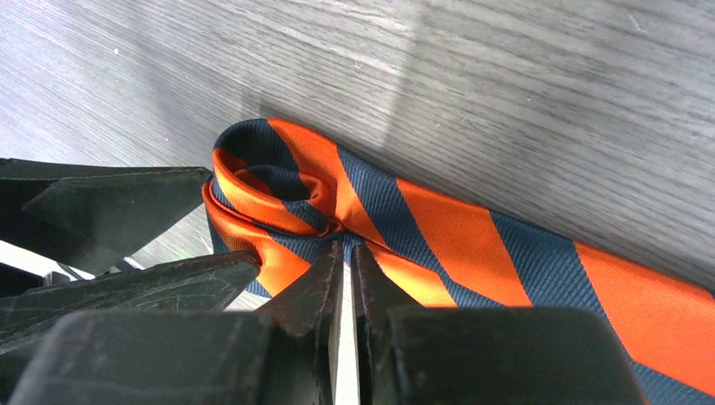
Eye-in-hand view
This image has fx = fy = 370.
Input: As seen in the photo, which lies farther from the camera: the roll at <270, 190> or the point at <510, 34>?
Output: The roll at <270, 190>
